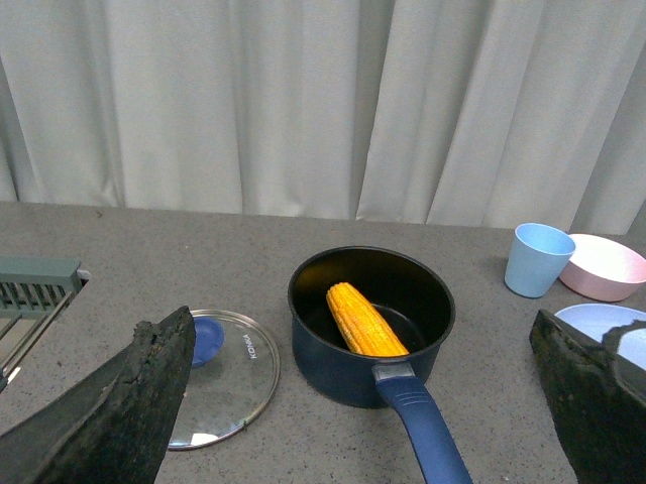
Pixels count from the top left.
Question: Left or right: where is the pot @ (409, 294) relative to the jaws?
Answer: right

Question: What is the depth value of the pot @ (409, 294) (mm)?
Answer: 479

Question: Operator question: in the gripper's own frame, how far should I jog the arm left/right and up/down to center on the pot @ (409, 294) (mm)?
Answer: right: 93; down: 220

